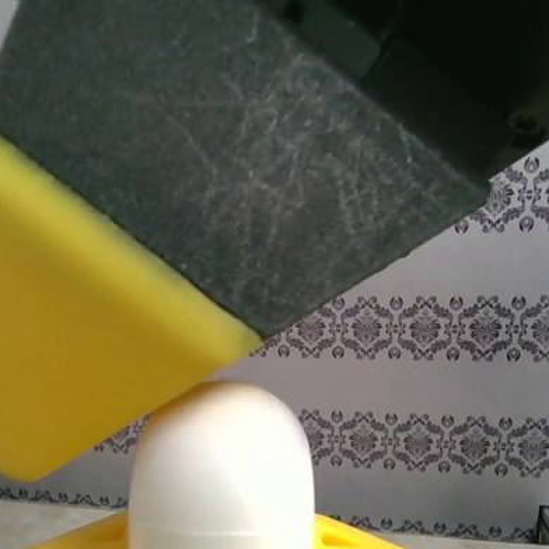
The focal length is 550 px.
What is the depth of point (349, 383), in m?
0.612
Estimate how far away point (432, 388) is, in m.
0.594
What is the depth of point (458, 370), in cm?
58.3
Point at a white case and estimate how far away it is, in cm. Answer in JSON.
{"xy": [220, 534], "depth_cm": 5.5}
